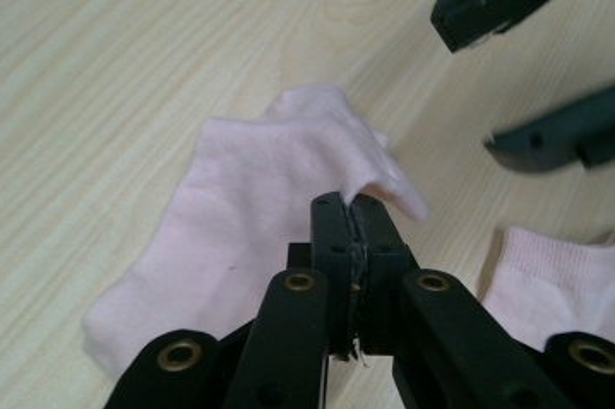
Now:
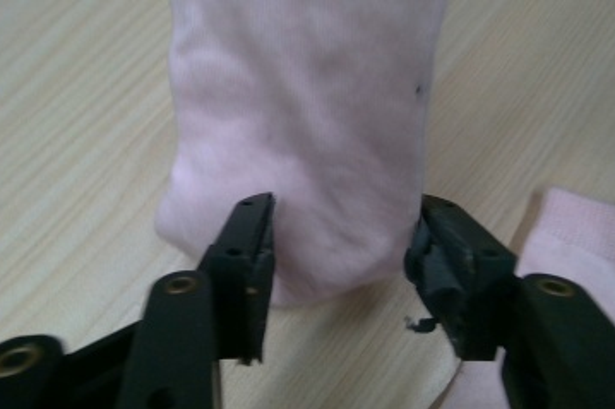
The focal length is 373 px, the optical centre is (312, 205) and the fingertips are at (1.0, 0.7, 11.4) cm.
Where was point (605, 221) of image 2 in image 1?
[555, 254]
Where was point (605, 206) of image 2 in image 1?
[554, 241]
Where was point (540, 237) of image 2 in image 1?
[505, 269]
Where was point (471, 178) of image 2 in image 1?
[444, 218]
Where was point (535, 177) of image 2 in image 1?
[495, 214]
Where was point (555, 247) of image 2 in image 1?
[518, 278]
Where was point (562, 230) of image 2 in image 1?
[522, 263]
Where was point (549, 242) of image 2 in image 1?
[512, 274]
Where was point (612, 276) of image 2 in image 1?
[562, 300]
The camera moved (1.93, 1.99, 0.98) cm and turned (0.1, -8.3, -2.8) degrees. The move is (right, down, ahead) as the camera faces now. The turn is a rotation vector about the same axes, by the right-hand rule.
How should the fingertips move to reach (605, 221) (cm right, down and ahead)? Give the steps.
Match in image 1: (555, 254)
Lens distortion: small
Corrected for the turn = (555, 254) rotated by (-0.1, 8.3, 2.8) degrees = (638, 275)
Parallax in y = 275 - 221 = 54 px
Pixels from centre = 275 - 205 = 70 px
Depth = (focal length * move down - pixels from centre * move ahead) / parallax = (373 * 1.99 - 70 * 0.98) / 54 = (742.27 - 68.6) / 54 = 673.67 / 54 = 12.5 cm
Right of the camera: about 10.0 cm
Down from the camera: about 0.5 cm
Offset = (right, down, depth) - fingertips = (10.0, 0.5, 12.5) - (1.0, 0.7, 11.4) = (9.0, -0.2, 1.1) cm
Between the fingers? no
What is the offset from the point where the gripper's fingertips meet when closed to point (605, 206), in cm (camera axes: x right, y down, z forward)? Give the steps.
Match in image 1: (554, 241)
Lens distortion: small
Corrected for the turn = (554, 241) rotated by (-0.1, 8.3, 2.8) degrees = (637, 260)
Parallax in y = 260 - 206 = 54 px
Pixels from centre = 260 - 205 = 55 px
Depth = (focal length * move down - pixels from centre * move ahead) / parallax = (373 * 1.99 - 55 * 0.98) / 54 = (742.27 - 53.9) / 54 = 688.37 / 54 = 12.7 cm
Right of the camera = (x - centre x) * depth / focal length = (605 - 312) * 12.7 / 373 = 10.0 cm
Down from the camera = (y - centre y) * depth / focal length = (206 - 205) * 12.7 / 373 = 0.0 cm
Offset = (right, down, depth) - fingertips = (10.0, 0.0, 12.7) - (1.0, 0.7, 11.4) = (9.0, -0.7, 1.3) cm
Between the fingers? no
